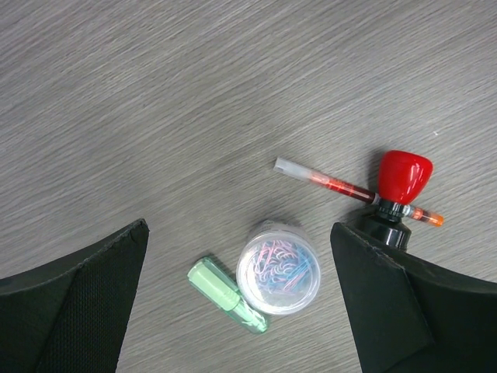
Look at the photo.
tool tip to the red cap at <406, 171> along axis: 6.4 centimeters
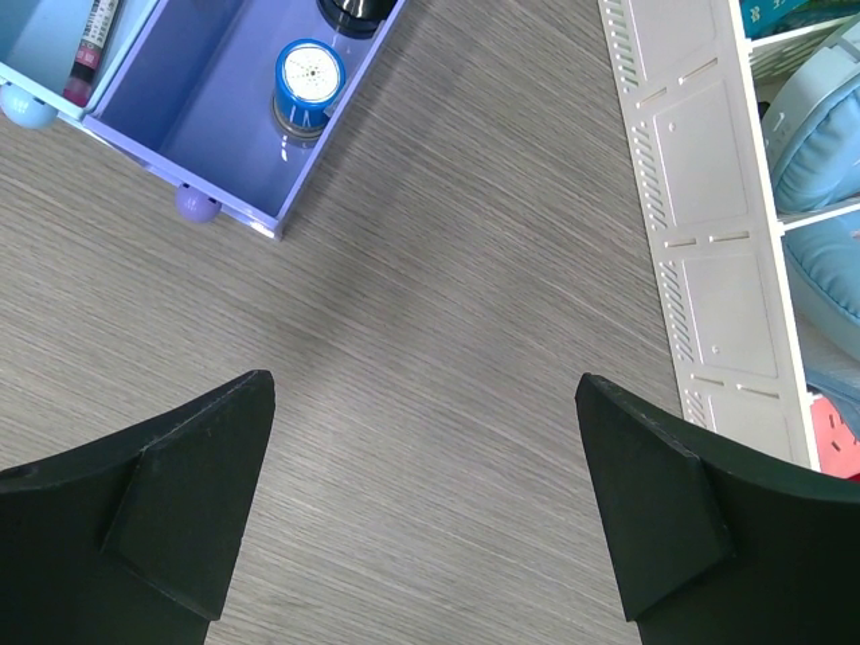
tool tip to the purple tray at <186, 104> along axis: 16.4 centimeters
